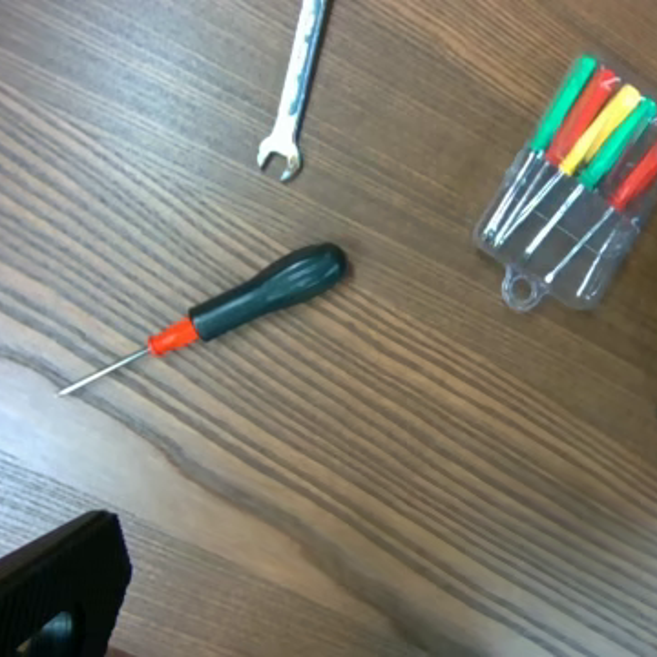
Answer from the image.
Q: To reach the small silver wrench at pixel (280,145) in this image, which way should the screwdriver at pixel (307,272) go vertically?
A: up
Q: Moving left or right — which one takes the gripper toward the small silver wrench at pixel (280,145)?
A: left
Q: gripper needs to line up with the screwdriver at pixel (307,272) — move left or right?
A: left
